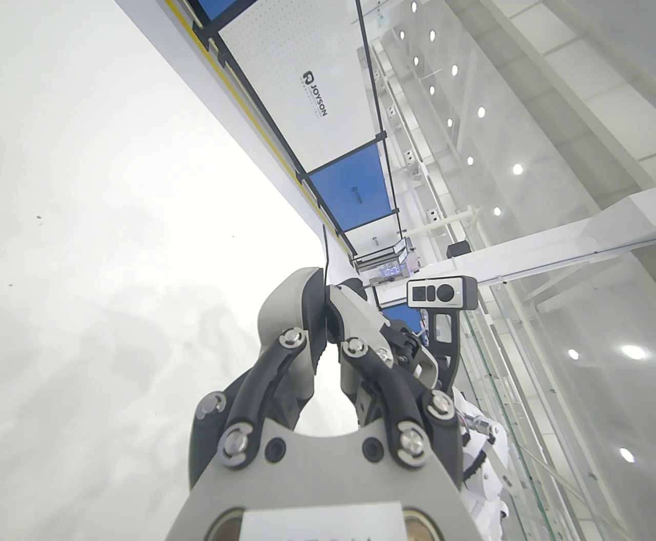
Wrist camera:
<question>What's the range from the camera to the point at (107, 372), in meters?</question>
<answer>Somewhere near 0.163m.</answer>
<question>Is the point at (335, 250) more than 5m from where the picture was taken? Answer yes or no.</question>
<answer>No</answer>
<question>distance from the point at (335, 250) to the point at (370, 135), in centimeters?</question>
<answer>I get 138.4cm.</answer>
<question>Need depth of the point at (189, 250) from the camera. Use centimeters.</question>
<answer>26.3cm, roughly.</answer>
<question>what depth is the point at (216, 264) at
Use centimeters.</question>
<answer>Its depth is about 29.7cm.</answer>
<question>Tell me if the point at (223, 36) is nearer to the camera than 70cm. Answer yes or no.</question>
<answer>No</answer>
